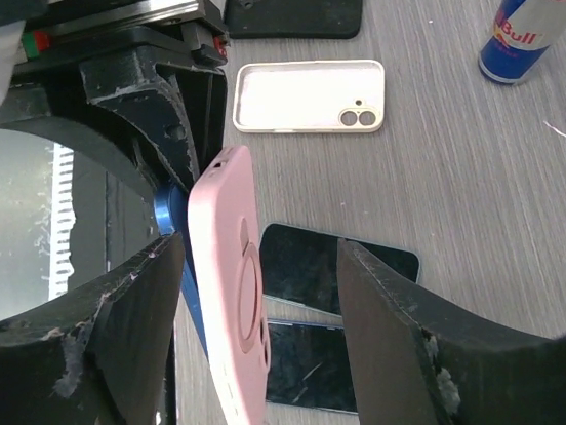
Determine whether the gripper is lined up with the pink case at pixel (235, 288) to a tolerance of 2.7cm. Write 1 for yes and 0 for no.
0
What's the forward offset of the pink case from the fingertips along the tool axis? In centimetres, please. Number only.
1.2
How much farther forward along the gripper's pointing direction is the Red Bull can than the fingertips? In centimetres, please. Number only.
22.0
Relative to the hand, does the Red Bull can fall on the left or right?
right
